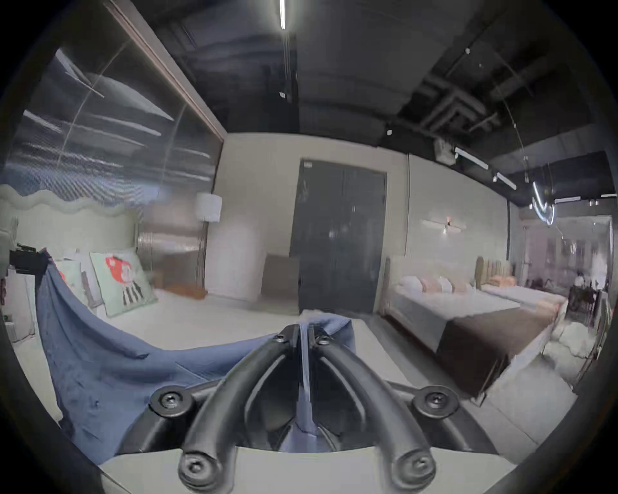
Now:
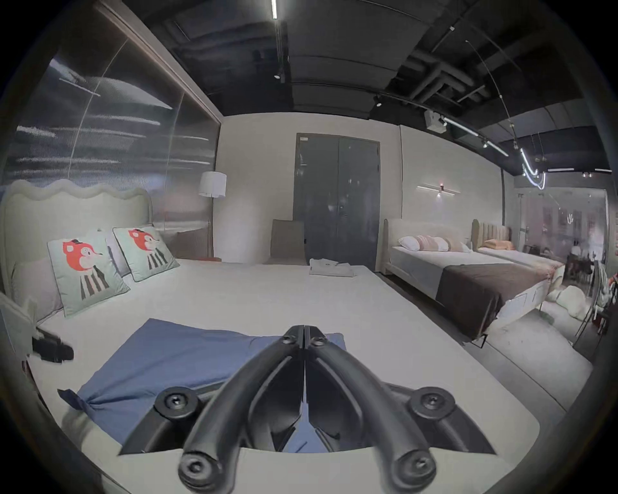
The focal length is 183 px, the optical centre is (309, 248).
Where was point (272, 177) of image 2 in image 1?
[271, 202]
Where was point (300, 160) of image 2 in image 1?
[303, 187]
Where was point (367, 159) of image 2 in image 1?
[373, 190]
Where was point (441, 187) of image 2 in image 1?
[448, 223]
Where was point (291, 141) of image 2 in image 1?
[295, 166]
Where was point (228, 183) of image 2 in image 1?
[224, 206]
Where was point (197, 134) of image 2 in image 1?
[198, 149]
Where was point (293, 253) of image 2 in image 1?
[285, 295]
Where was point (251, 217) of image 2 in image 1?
[246, 243]
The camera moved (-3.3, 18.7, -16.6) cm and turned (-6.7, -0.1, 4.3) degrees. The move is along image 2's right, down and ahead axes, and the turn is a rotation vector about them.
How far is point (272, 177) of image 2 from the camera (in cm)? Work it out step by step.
Same point in image 1: (271, 202)
Lens distortion: small
Without the rotation = (271, 202) rotated by (6.7, 0.1, -4.3) degrees = (266, 182)
Disparity in x = 266 - 272 = -6 px, too small to triangulate
Depth ≈ 276.4 cm
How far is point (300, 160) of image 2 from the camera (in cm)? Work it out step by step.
Same point in image 1: (303, 187)
Lens distortion: too large to triangulate
Depth ≈ 275.8 cm
